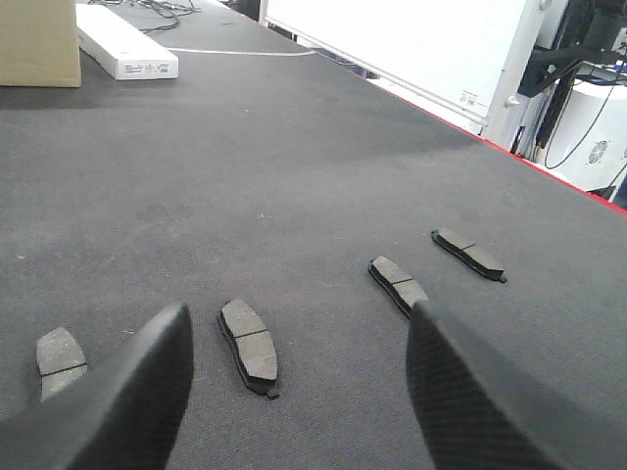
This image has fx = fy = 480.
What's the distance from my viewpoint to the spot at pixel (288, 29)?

177.1 centimetres

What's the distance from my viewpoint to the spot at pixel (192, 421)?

37.0 centimetres

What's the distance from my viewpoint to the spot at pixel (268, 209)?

66.0 centimetres

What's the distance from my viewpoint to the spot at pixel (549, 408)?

7.9 centimetres

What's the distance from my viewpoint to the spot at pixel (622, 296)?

61.0 centimetres

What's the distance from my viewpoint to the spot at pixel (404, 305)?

51.6 centimetres

